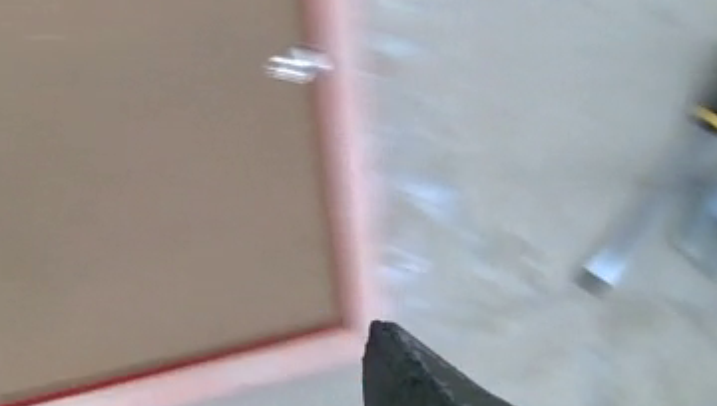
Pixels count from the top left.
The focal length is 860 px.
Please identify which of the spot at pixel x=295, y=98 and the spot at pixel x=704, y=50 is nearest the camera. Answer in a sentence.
That would be the spot at pixel x=295, y=98.
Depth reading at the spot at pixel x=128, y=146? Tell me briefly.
33.6 centimetres, roughly.
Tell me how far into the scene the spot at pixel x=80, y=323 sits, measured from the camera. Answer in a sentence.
The spot at pixel x=80, y=323 sits about 34.2 centimetres away.
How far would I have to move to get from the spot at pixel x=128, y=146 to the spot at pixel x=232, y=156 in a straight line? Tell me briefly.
Around 4.4 centimetres.
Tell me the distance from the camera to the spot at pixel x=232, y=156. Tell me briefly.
About 35.6 centimetres from the camera.
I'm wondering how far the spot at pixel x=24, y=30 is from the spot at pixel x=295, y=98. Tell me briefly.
Estimated: 11.5 centimetres.
